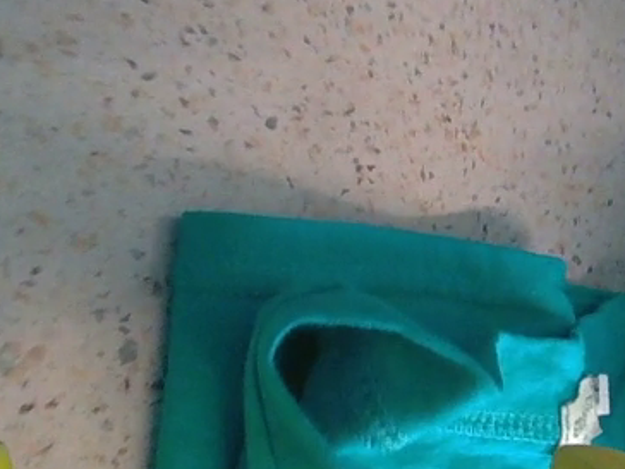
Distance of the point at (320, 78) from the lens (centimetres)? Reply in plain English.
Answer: From where the picture was taken, the point at (320, 78) is about 16.9 centimetres away.
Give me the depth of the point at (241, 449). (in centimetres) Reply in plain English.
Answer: In camera coordinates, the point at (241, 449) has a depth of 13.9 centimetres.
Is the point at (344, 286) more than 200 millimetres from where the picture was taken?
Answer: No
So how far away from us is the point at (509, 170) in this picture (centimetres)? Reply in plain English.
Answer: Relative to the camera, the point at (509, 170) sits at a depth of 20.8 centimetres.
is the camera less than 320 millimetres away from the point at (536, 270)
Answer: Yes
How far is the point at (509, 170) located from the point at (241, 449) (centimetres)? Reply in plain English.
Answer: In the real scene, the point at (509, 170) and the point at (241, 449) are separated by 12.0 centimetres, point to point.
